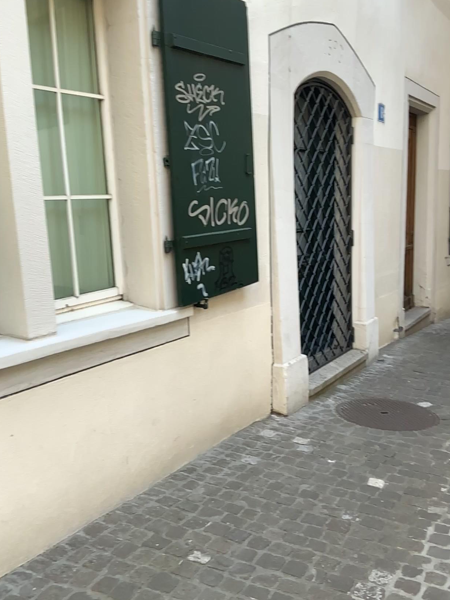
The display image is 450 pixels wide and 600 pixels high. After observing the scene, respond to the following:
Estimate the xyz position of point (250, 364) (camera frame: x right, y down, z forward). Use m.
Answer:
(0.17, 0.44, 3.94)

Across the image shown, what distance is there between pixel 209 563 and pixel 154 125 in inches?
80.4

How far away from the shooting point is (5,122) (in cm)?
228

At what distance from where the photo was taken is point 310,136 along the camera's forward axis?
444 centimetres

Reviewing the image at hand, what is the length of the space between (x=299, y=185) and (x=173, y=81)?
5.12 ft

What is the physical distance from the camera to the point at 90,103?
3067 millimetres

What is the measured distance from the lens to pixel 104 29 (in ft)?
9.74

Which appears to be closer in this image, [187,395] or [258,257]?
[187,395]

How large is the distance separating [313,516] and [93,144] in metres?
2.18

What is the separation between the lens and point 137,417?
118 inches

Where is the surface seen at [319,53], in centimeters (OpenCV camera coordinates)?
(70, -182, 434)

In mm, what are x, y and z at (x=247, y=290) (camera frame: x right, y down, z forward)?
(151, -62, 3885)

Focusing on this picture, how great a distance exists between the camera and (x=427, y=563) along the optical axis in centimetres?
241

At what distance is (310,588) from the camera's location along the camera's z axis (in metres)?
2.25

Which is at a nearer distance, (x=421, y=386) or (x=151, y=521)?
(x=151, y=521)

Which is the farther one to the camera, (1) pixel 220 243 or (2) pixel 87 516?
(1) pixel 220 243

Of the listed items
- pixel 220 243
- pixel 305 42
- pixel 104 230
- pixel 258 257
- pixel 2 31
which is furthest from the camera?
pixel 305 42

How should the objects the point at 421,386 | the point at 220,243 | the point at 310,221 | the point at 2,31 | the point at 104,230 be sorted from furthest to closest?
the point at 421,386, the point at 310,221, the point at 220,243, the point at 104,230, the point at 2,31

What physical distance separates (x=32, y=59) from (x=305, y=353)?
9.69 ft

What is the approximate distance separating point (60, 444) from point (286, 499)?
1.14 m

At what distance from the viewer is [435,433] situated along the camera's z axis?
12.6 feet

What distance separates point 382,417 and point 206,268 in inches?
70.8

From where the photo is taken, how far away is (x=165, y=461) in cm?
321
